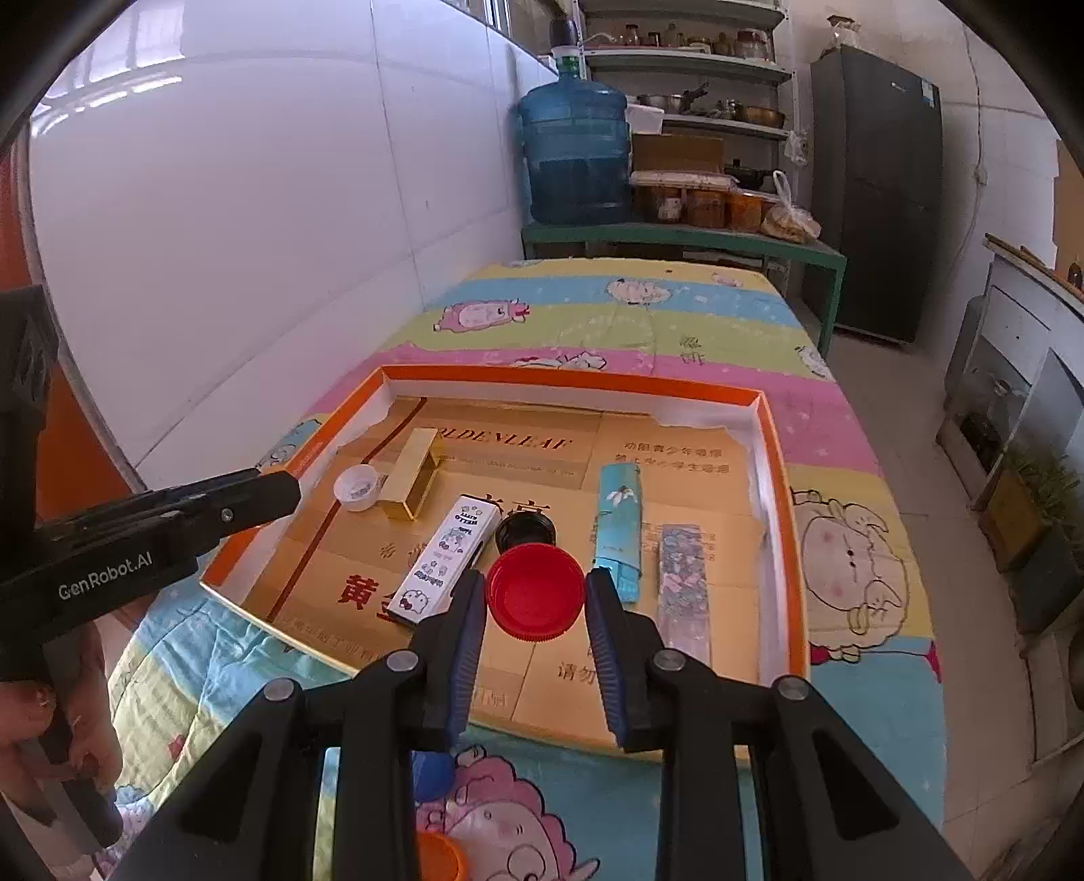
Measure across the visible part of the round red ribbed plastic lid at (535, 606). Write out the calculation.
True span ≈ 3.1 cm
Opposite edges: (535, 543), (535, 642)
Span in the image = 642 - 543 = 99 px
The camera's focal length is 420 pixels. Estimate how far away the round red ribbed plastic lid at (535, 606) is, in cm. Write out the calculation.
Distance from the camera = focal length × true span / span in the image = 420 × 3.1 / 99 = 13.2 cm
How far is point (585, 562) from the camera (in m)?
0.205
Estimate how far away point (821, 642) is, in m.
0.156
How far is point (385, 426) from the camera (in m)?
0.314
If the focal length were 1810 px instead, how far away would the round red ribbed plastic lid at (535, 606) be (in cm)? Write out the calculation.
Distance from the camera = focal length × true span / span in the image = 1810 × 3.1 / 99 = 56.7 cm
